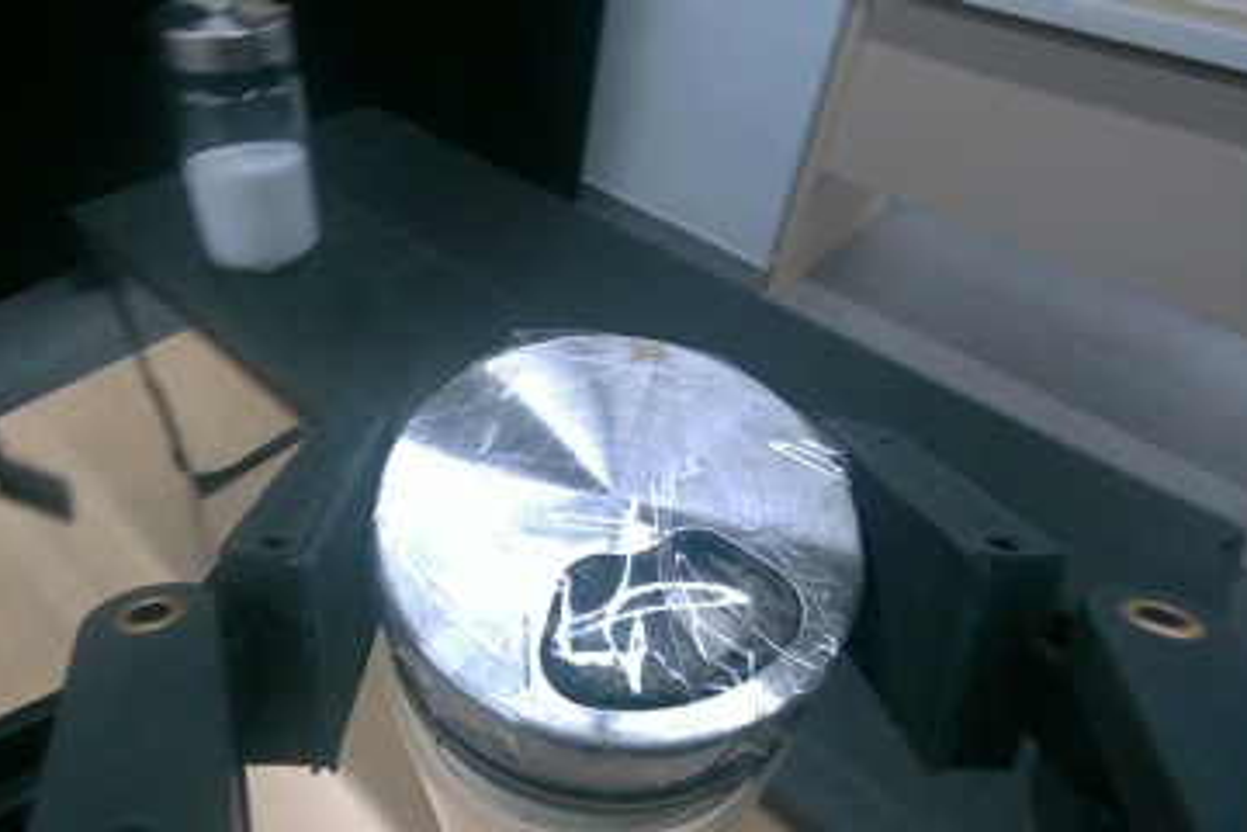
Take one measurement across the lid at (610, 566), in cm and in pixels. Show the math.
Real size ≈ 5.3 cm
Edge pixels: (382, 566), (860, 566)
Apparent size = 860 - 382 = 478 px
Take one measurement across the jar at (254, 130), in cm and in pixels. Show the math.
Real size ≈ 6.7 cm
Edge pixels: (179, 144), (305, 121)
Apparent size = sqrt((305 - 179)^2 + (144 - 121)^2) = 128 px
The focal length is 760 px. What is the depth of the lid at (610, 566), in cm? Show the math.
Depth = focal length * real size / apparent size = 760 * 5.3 / 478 = 8.4 cm
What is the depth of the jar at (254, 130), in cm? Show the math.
Depth = focal length * real size / apparent size = 760 * 6.7 / 128 = 39.8 cm
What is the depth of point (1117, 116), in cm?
124.7
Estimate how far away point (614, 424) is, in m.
0.094
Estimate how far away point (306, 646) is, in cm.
7.3
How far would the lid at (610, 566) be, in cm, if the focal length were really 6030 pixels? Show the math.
Depth = focal length * real size / apparent size = 6030 * 5.3 / 478 = 66.9 cm
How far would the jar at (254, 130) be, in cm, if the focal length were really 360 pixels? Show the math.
Depth = focal length * real size / apparent size = 360 * 6.7 / 128 = 18.8 cm
